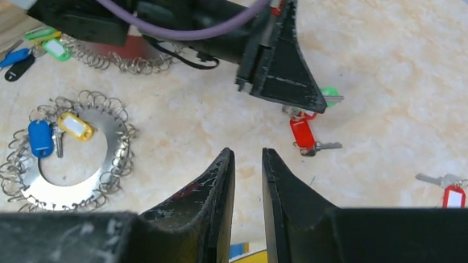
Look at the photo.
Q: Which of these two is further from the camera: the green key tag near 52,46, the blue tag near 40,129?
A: green key tag
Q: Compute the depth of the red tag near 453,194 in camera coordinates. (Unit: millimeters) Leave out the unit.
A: 362
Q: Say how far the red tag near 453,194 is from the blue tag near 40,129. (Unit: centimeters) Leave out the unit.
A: 50.9
